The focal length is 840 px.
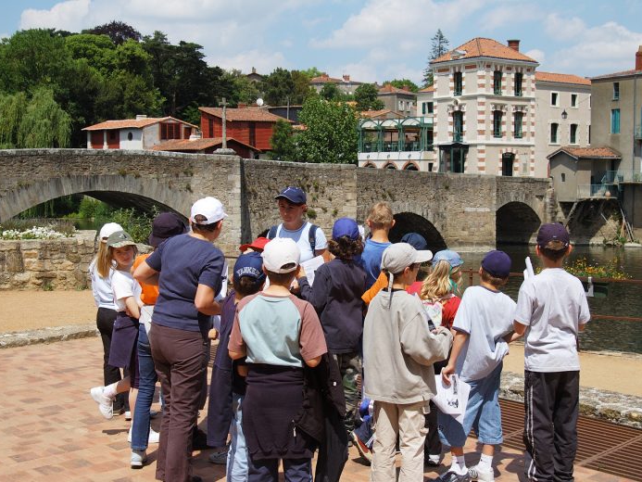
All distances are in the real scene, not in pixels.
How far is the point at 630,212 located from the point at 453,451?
38747 millimetres

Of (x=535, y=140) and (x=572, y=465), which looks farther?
(x=535, y=140)

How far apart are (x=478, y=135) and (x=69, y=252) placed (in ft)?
108

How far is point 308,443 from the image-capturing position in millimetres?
4275

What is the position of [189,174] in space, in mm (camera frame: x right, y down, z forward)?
(-3898, -1963, 24942)

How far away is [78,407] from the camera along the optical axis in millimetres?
6520

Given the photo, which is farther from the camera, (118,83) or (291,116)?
(291,116)

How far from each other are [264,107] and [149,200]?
1872 inches

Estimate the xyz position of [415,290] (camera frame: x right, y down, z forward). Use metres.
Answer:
(0.60, 0.31, 5.31)

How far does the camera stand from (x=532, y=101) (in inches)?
1783

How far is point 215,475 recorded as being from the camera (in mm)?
5181

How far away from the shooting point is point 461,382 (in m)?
4.92

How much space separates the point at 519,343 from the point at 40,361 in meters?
5.80

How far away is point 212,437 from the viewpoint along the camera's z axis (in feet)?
16.6

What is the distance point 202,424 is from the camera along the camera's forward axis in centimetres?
622

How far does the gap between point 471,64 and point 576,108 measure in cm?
892

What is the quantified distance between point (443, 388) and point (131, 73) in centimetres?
6005

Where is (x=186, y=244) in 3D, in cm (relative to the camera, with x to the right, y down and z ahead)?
(-77, 2, 485)

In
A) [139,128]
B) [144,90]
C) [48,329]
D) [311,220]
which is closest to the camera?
[48,329]

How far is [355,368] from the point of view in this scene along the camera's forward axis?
5470 mm

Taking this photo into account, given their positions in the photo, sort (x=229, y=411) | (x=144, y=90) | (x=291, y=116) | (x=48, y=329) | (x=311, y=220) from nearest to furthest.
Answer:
(x=229, y=411)
(x=48, y=329)
(x=311, y=220)
(x=144, y=90)
(x=291, y=116)

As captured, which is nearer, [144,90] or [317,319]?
[317,319]

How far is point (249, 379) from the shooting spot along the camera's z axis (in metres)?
4.28
